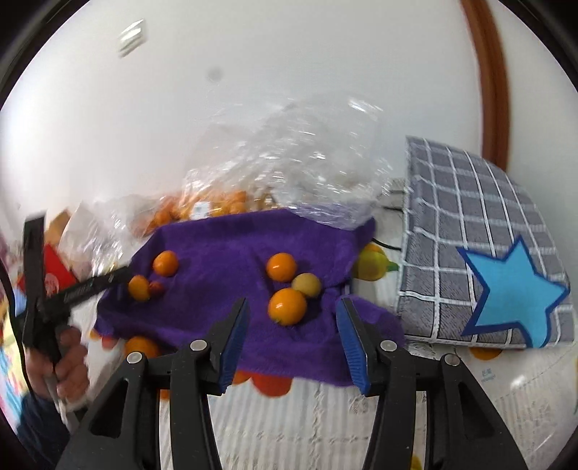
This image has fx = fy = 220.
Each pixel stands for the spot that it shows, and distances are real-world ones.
1. distance from the spot at pixel (394,242) to the spot at pixel (467,232)? Reply in plain English.
Going straight from the spot at pixel (394,242) to the spot at pixel (467,232) covers 102 mm.
2. Now find how far the spot at pixel (382,67) is from the spot at pixel (365,263). Reply in plain English.
The straight-line distance between the spot at pixel (365,263) and the spot at pixel (382,67) is 387 mm.
3. What is the distance between the camera and the spot at pixel (394,242)? Reply in plain English.
Looking through the camera, the spot at pixel (394,242) is about 271 mm away.
